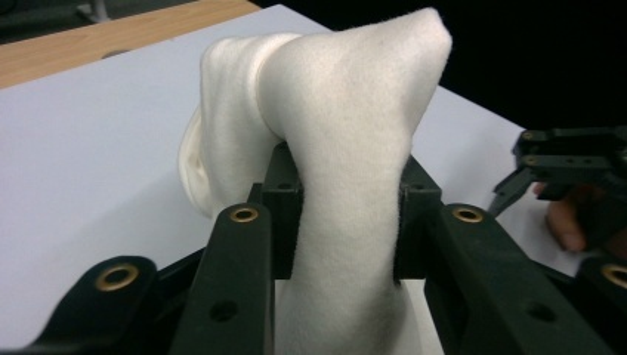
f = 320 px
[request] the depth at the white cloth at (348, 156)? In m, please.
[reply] ~0.08 metres
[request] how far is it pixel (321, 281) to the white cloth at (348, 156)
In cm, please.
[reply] ~3 centimetres
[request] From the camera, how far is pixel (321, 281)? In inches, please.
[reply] ~3 inches
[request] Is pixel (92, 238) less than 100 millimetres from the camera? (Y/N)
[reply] N
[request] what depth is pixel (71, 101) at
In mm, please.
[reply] ~264 millimetres
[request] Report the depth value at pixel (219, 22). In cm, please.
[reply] ~44 centimetres
